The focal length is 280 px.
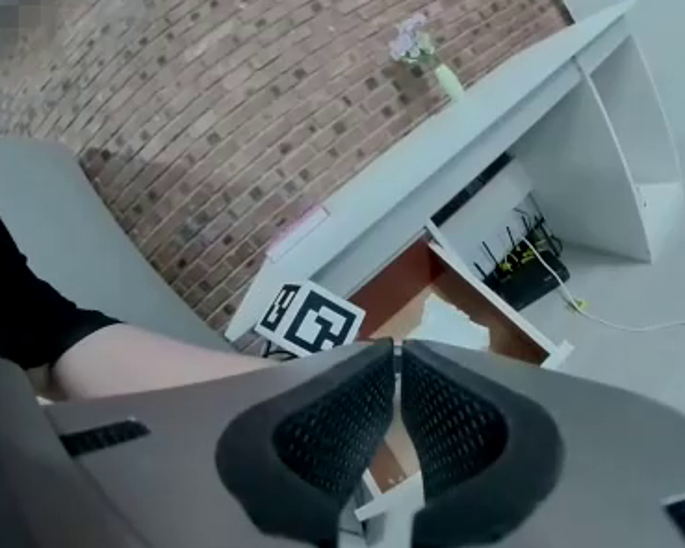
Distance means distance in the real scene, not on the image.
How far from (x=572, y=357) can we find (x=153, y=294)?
4.381ft

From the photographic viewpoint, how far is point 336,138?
954 mm

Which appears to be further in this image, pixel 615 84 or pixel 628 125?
pixel 628 125

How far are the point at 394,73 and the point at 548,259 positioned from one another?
976mm

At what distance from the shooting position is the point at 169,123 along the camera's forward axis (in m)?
0.871

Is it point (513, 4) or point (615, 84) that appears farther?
point (513, 4)

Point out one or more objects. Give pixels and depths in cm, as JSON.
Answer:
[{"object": "drawer", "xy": [453, 277], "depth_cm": 51.6}]

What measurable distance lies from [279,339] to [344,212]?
1.281ft

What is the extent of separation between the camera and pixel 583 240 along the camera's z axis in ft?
2.880

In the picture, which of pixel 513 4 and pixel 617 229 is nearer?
pixel 617 229

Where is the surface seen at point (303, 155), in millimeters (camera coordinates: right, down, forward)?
(-152, -422, 962)

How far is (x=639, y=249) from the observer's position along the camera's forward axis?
2.121 ft

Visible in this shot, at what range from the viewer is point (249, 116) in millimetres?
894

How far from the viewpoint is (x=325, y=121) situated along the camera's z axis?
3.045ft

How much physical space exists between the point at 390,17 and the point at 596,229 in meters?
1.166

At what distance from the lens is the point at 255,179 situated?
3.198ft

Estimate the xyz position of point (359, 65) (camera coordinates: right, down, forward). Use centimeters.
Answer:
(3.8, -76.7, 86.2)

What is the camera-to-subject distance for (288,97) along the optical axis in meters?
0.884
